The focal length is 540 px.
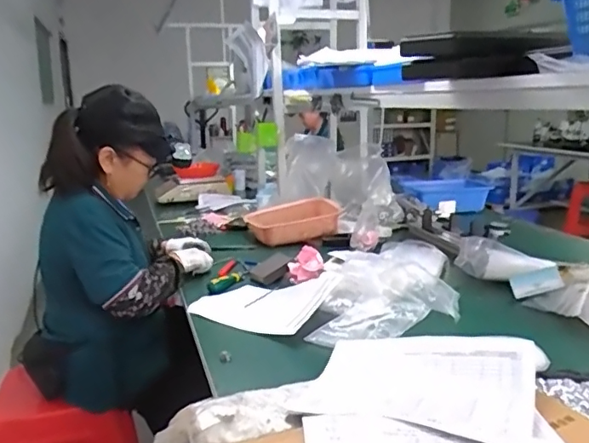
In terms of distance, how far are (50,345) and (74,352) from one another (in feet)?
0.221

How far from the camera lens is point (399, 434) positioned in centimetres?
62.0

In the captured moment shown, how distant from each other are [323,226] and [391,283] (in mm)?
519

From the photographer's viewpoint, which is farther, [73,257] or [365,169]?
[365,169]

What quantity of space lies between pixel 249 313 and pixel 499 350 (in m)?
0.560

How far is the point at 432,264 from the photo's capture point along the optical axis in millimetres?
1396

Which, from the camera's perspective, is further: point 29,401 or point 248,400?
point 29,401

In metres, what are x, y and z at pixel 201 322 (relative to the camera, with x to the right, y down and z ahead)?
(-0.187, 0.203, 1.092)

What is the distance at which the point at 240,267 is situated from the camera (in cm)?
139.9

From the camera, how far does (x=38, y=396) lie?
1.312 meters

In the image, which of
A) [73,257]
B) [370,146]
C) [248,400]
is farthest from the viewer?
[370,146]

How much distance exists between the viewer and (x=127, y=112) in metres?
1.186

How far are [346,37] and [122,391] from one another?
1412 millimetres

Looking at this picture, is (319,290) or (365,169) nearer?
(319,290)

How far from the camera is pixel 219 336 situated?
40.44 inches

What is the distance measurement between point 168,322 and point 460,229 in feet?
2.978

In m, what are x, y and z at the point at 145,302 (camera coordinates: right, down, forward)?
(-0.331, 0.181, 1.212)

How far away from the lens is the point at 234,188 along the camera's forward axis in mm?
2510

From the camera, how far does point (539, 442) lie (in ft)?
1.966

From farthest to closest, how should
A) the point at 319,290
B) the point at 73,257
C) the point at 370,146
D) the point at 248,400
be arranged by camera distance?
1. the point at 370,146
2. the point at 73,257
3. the point at 319,290
4. the point at 248,400

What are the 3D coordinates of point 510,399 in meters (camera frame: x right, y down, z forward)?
(0.264, 0.218, 0.665)

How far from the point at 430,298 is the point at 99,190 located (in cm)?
74.6

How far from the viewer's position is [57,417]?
1322mm
